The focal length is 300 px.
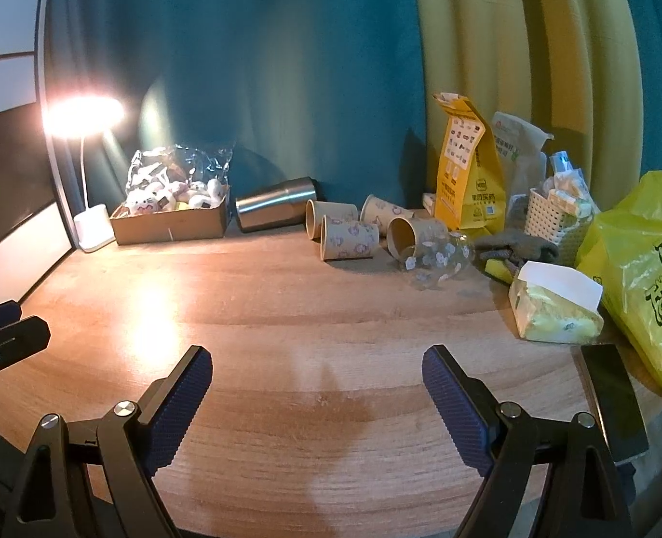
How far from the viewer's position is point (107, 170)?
0.510m

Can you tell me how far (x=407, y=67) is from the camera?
1.619 ft

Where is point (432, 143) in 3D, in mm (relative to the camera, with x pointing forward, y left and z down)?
(587, -226, -274)

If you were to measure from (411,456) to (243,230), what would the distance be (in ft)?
1.552

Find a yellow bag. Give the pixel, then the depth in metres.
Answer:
[466, 167], 0.418 metres

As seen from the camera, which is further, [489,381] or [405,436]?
[489,381]

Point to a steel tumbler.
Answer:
(273, 204)

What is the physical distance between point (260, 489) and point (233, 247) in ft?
1.337

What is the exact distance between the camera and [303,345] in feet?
1.047

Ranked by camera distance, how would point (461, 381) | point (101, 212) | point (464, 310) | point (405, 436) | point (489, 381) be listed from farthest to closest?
point (101, 212), point (464, 310), point (489, 381), point (405, 436), point (461, 381)

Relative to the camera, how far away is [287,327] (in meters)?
0.343

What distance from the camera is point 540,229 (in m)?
0.400

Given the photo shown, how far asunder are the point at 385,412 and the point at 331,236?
250mm

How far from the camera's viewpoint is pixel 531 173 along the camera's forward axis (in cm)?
42.5

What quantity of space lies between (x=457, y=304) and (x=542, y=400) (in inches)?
6.80

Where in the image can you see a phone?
(613, 403)

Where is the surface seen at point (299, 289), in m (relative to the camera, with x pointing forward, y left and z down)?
(0.407, 0.044, 0.027)

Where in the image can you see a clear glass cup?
(437,259)

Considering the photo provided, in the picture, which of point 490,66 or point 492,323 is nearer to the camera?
point 492,323

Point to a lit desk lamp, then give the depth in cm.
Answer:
[90,220], 49.9 cm

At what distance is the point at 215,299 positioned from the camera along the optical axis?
1.267ft

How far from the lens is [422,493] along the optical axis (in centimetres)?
17.5
